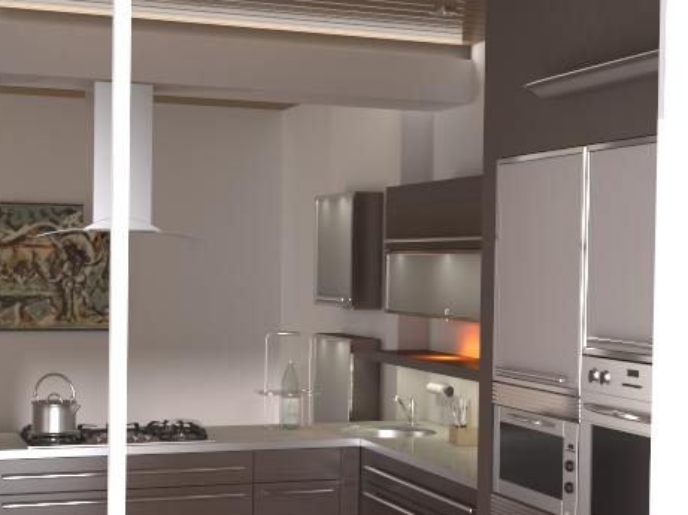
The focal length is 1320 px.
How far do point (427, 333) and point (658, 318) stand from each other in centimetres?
406

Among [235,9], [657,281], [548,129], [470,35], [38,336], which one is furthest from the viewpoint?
[38,336]

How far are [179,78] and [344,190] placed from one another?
1.84 meters

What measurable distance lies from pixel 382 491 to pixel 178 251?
3454 mm

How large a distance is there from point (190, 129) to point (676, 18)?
6372 mm

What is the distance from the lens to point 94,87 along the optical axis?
18.4ft

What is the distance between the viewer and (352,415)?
22.0 ft

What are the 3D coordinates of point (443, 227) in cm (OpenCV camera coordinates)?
(43, -13, 565)

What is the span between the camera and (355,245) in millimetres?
6714

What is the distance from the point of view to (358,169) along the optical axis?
710 cm

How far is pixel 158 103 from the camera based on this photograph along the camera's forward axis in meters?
8.61

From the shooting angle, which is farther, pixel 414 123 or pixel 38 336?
pixel 38 336

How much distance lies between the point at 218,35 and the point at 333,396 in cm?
213

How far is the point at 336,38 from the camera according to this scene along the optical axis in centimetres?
594

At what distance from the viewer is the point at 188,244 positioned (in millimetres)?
8675

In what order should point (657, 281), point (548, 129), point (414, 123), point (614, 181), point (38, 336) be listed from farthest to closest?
point (38, 336), point (414, 123), point (548, 129), point (614, 181), point (657, 281)

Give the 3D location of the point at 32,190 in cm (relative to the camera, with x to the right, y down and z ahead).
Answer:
(-195, -42, 834)

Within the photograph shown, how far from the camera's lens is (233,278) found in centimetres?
878

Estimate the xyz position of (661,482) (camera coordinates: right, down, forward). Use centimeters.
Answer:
(61, 43, 253)

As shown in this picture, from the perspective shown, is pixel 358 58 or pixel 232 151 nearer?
pixel 358 58

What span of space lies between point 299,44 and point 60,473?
2116 mm

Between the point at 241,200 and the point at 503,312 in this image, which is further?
the point at 241,200

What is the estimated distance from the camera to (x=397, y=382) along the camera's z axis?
655cm
